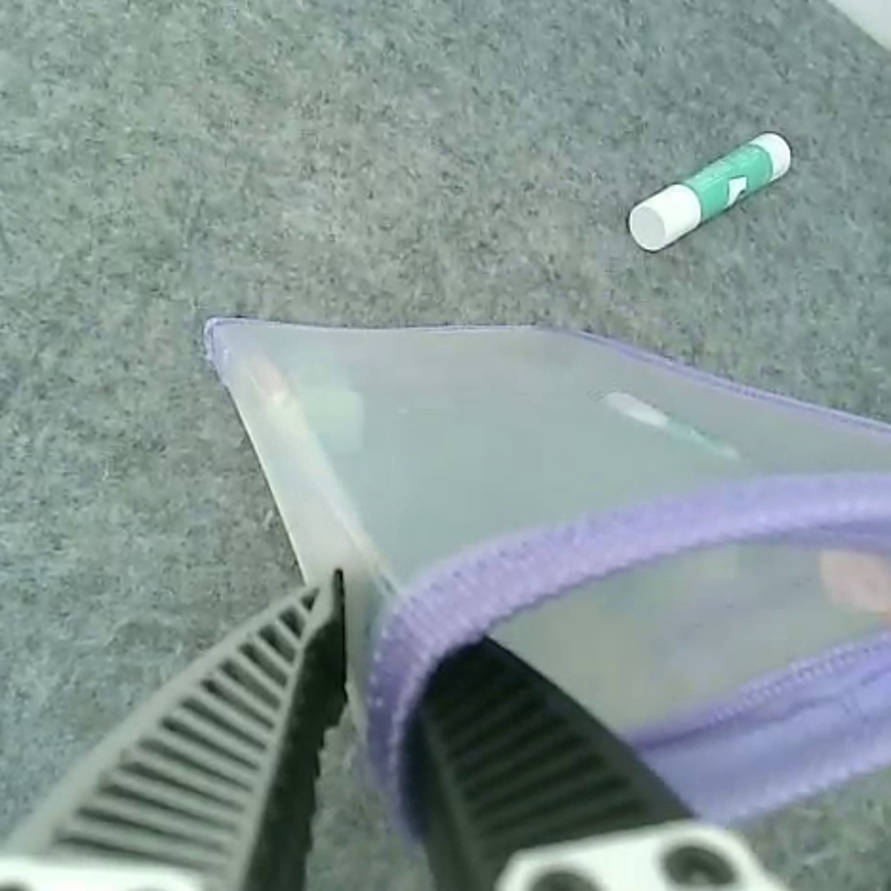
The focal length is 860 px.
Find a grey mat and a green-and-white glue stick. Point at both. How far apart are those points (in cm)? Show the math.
Grey mat: at (40, 284), depth ~ 27.9 cm
Green-and-white glue stick: at (712, 191), depth ~ 36.8 cm
Difference in the image plane ~ 25.4 cm
Depth difference = 36.8 - 27.9 = 8.9 cm
Total distance = sqrt(difference in the image plane**2 + depth difference**2) = sqrt(25.4**2 + 8.9**2) = 26.9 cm
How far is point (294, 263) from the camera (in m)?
0.31
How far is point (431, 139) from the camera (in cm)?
34.2
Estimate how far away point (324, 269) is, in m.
0.32
